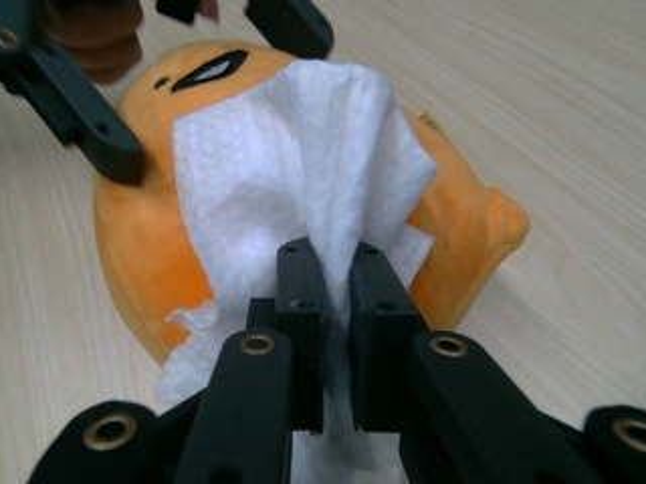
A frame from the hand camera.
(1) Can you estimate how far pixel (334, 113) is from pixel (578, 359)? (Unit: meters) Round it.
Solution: 0.14 meters
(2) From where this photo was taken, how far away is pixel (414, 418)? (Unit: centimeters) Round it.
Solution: 7 centimeters
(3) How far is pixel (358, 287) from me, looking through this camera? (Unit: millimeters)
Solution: 83 millimeters
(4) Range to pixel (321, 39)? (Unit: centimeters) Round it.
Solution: 16 centimeters
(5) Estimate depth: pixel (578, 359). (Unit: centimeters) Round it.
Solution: 18 centimeters
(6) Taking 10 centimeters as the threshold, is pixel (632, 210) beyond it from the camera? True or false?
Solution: true
